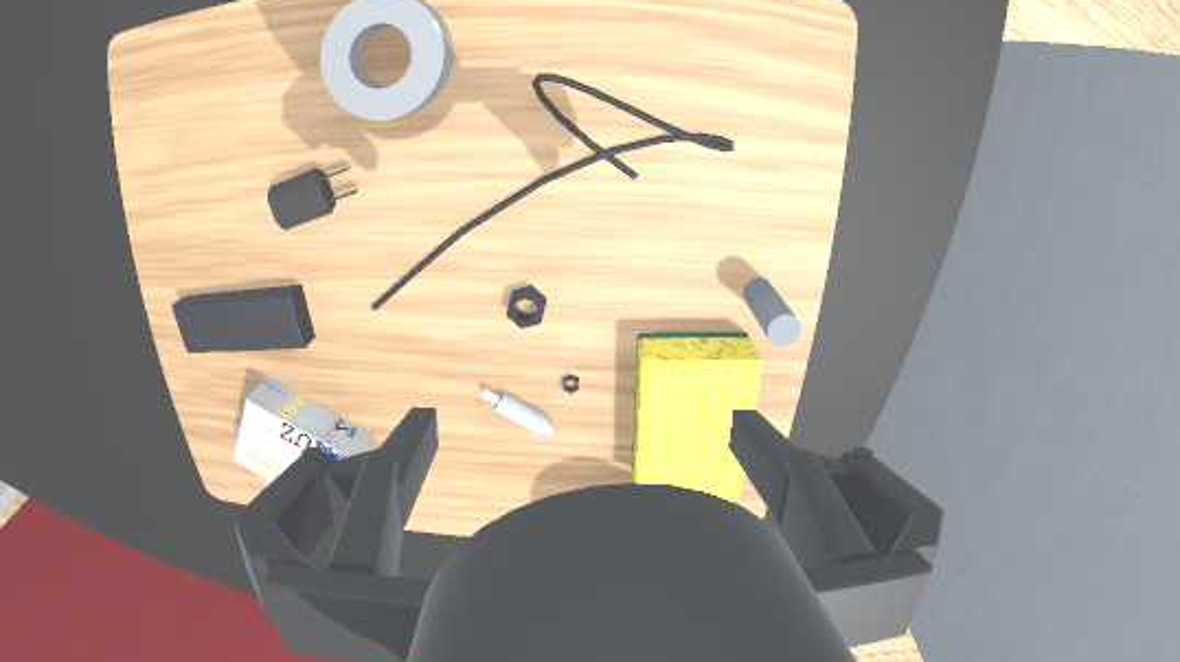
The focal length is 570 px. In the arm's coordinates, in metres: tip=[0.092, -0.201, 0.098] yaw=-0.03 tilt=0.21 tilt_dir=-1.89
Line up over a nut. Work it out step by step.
Nut: at (518, 314)
Where the gripper would land: (588, 245)
Gap right in the image ≈ -0.037 m
Gap up in the image ≈ -0.038 m
Image right, in the arm's axes = (cos(yaw), sin(yaw)) = (cos(-0.03), sin(-0.03)) = (1.000, -0.030)
Image up, in the arm's axes = (-sin(yaw), cos(yaw)) = (0.030, 1.000)
Move = gap right * image right + gap up * image up = -0.037 * (1.000, -0.030) + (-0.038) * (0.030, 1.000) = (-0.038, -0.037) m
Goal = tip + move = (0.092, -0.201) + (-0.038, -0.037) = (0.054, -0.238) m
Distance to move = sqrt((-0.038)^2 + (-0.037)^2) = 0.053 m
Lined up before the move (within 0.02 m)? 0.053 >= 0.02, so no
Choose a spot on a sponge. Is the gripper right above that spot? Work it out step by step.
Sponge: at (691, 408)
Where the gripper would land: (588, 245)
Gap right in the image ≈ 0.057 m
Gap up in the image ≈ -0.076 m
Image right, in the arm's axes = (cos(yaw), sin(yaw)) = (cos(-0.03), sin(-0.03)) = (1.000, -0.030)
Image up, in the arm's axes = (-sin(yaw), cos(yaw)) = (0.030, 1.000)
Move = gap right * image right + gap up * image up = 0.057 * (1.000, -0.030) + (-0.076) * (0.030, 1.000) = (0.055, -0.078) m
Goal = tip + move = (0.092, -0.201) + (0.055, -0.078) = (0.147, -0.279) m
Distance to move = sqrt(0.055^2 + (-0.078)^2) = 0.095 m
Lined up (within 0.02 m)? 0.095 >= 0.02, so no
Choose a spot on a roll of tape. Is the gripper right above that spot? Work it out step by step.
Roll of tape: at (354, 42)
Where the gripper would land: (588, 245)
Gap right in the image ≈ -0.115 m
Gap up in the image ≈ 0.107 m
Image right, in the arm's axes = (cos(yaw), sin(yaw)) = (cos(-0.03), sin(-0.03)) = (1.000, -0.030)
Image up, in the arm's axes = (-sin(yaw), cos(yaw)) = (0.030, 1.000)
Move = gap right * image right + gap up * image up = -0.115 * (1.000, -0.030) + 0.107 * (0.030, 1.000) = (-0.112, 0.110) m
Goal = tip + move = (0.092, -0.201) + (-0.112, 0.110) = (-0.020, -0.091) m
Distance to move = sqrt((-0.112)^2 + 0.110^2) = 0.157 m
Lined up (within 0.02 m)? 0.157 >= 0.02, so no
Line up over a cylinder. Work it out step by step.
Cylinder: at (770, 312)
Where the gripper would land: (588, 245)
Gap right in the image ≈ 0.089 m
Gap up in the image ≈ -0.016 m
Image right, in the arm's axes = (cos(yaw), sin(yaw)) = (cos(-0.03), sin(-0.03)) = (1.000, -0.030)
Image up, in the arm's axes = (-sin(yaw), cos(yaw)) = (0.030, 1.000)
Move = gap right * image right + gap up * image up = 0.089 * (1.000, -0.030) + (-0.016) * (0.030, 1.000) = (0.089, -0.019) m
Goal = tip + move = (0.092, -0.201) + (0.089, -0.019) = (0.181, -0.220) m
Distance to move = sqrt(0.089^2 + (-0.019)^2) = 0.091 m
Lined up before the move (within 0.02 m)? 0.091 >= 0.02, so no
